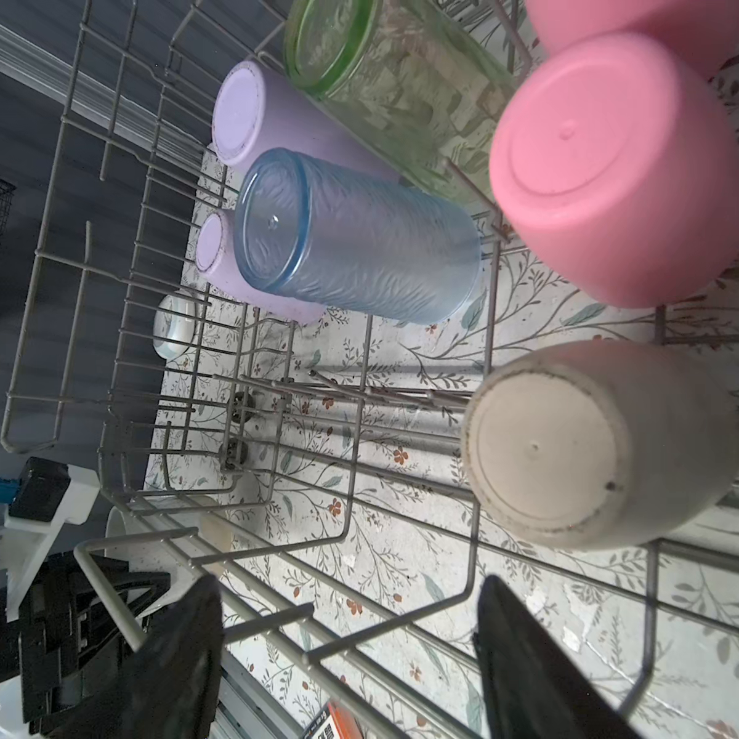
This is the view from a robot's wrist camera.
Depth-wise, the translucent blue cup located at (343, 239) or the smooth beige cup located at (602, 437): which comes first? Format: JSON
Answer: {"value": "smooth beige cup"}
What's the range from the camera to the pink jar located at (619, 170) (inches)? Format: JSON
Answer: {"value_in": 5.1}
